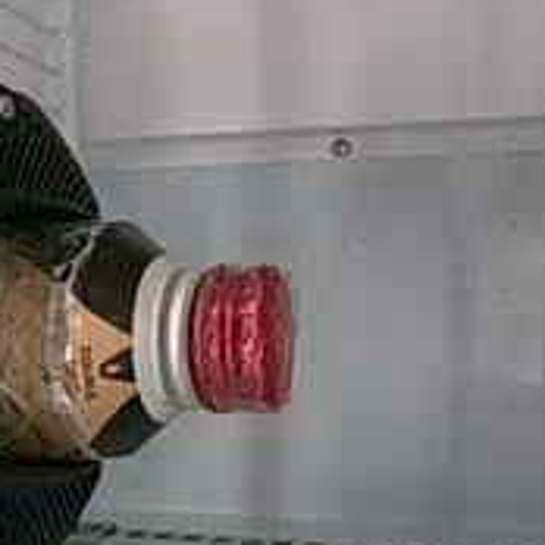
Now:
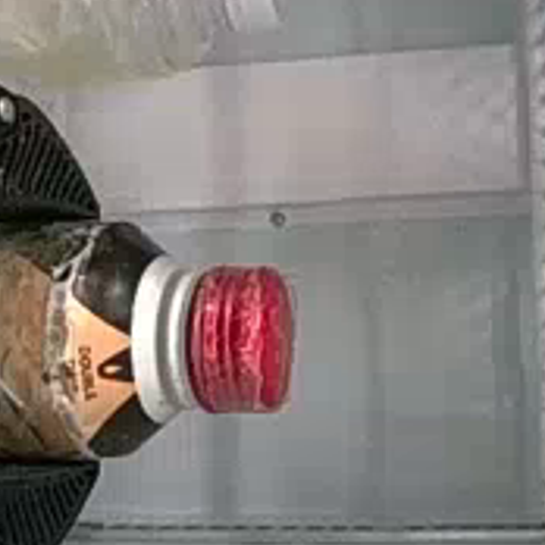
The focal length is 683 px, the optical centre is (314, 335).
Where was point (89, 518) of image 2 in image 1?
[99, 520]
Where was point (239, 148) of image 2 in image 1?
[293, 51]
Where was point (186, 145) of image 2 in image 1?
[225, 48]
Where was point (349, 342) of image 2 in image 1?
[428, 310]
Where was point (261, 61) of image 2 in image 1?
out of view
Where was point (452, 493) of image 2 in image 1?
out of view
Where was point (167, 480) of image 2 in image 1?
[195, 472]
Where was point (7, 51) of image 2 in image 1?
out of view
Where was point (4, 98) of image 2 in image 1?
on the gripper
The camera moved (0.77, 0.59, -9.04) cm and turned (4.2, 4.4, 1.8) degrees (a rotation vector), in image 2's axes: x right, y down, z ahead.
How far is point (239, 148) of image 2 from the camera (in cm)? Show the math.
In image 1: (293, 51)
Lens distortion: small
Corrected for the turn = (293, 51) rotated by (-4.2, -4.4, -1.8) degrees = (234, 108)
Parallax in y = 108 - 148 = -40 px
Pixels from centre = 108 - 335 = -227 px
Depth = (focal length × move down - pixels from centre × move ahead) / parallax = (683 × 0.59 - (-227) × (-9.04)) / (-40) = (402.97 - 2052.08) / (-40) = -1649.11 / (-40) = 41.2 cm
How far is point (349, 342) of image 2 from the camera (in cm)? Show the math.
In image 1: (428, 310)
Lens distortion: small
Corrected for the turn = (428, 310) rotated by (-4.2, -4.4, -1.8) degrees = (375, 357)
Parallax in x = 375 - 349 = 26 px
Pixels from centre = 375 - 314 = 61 px
Depth = (focal length × move right - pixels from centre × move ahead) / parallax = (683 × 0.77 - 61 × (-9.04)) / 26 = (525.91 - (-551.44)) / 26 = 1077.35 / 26 = 41.4 cm
